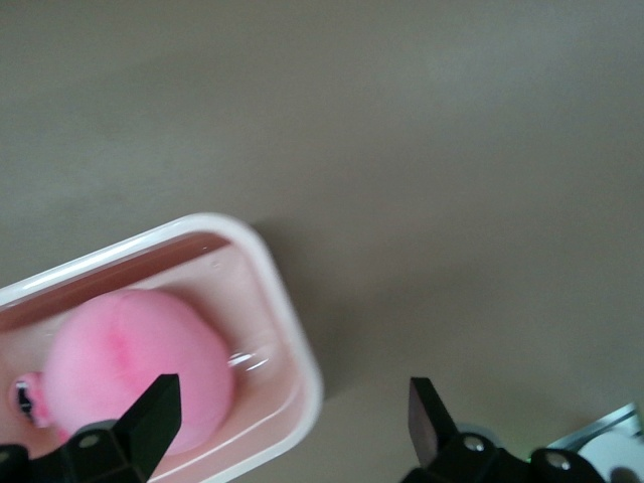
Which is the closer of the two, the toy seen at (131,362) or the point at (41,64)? the toy seen at (131,362)
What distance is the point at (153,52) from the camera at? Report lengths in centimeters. 45.2 cm
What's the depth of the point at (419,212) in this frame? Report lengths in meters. 0.520 m
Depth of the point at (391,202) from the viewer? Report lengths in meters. 0.513 m
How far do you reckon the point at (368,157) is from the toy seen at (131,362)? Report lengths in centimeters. 35.4 cm
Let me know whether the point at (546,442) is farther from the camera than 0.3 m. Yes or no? yes
